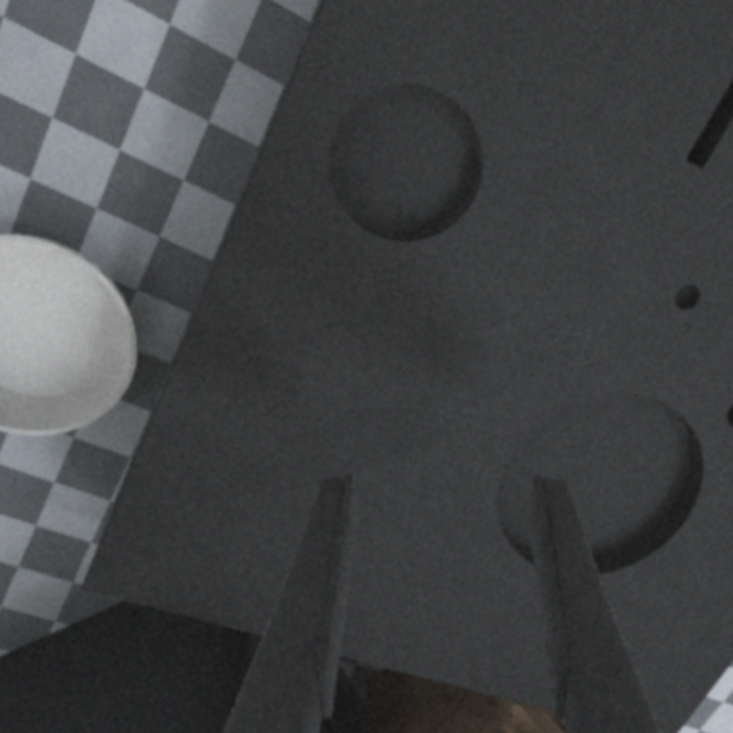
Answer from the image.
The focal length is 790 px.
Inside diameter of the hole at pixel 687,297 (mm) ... 6 millimetres
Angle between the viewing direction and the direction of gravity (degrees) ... 24°
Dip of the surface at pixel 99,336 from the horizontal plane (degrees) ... 0°
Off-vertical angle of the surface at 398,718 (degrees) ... 0°
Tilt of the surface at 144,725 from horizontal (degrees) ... 90°
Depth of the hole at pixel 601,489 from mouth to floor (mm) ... 8 millimetres
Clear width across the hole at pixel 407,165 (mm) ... 31 millimetres
